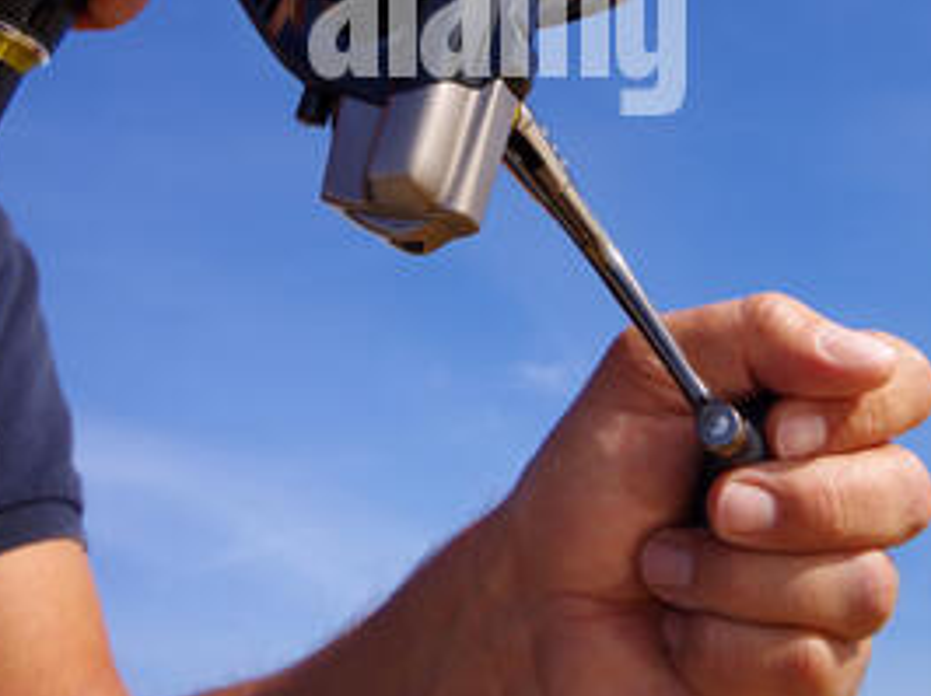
The reel stem appears at a camera distance of 0.401 m.
